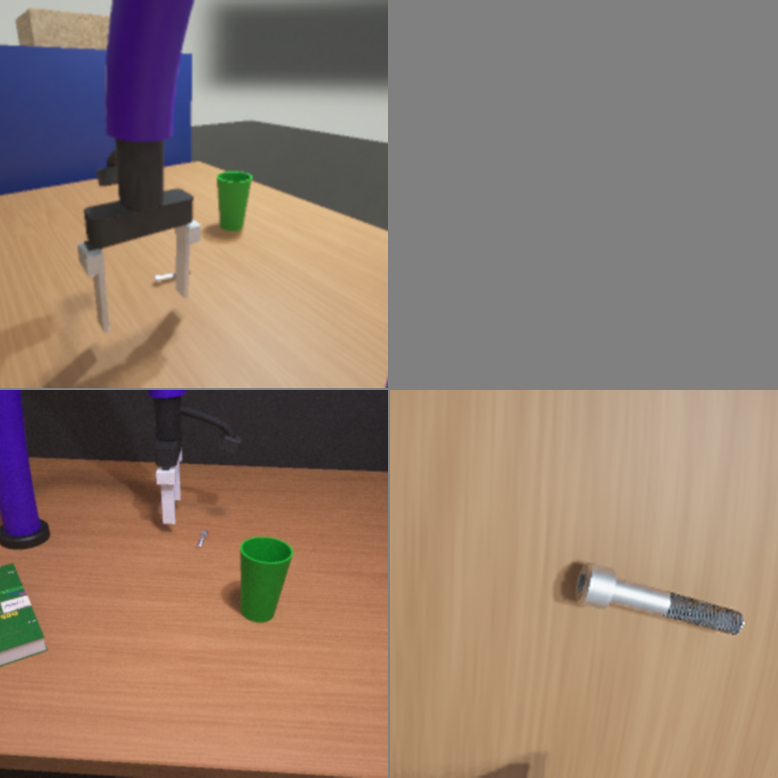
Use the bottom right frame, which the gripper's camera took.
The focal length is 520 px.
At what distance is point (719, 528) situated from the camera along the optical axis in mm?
164

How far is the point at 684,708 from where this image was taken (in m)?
0.177

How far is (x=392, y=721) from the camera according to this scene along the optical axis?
0.504 ft

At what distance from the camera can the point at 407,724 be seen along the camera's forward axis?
0.155m

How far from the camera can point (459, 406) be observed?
13.8cm

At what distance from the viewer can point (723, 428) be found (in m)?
0.157

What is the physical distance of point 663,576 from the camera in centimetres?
16.3
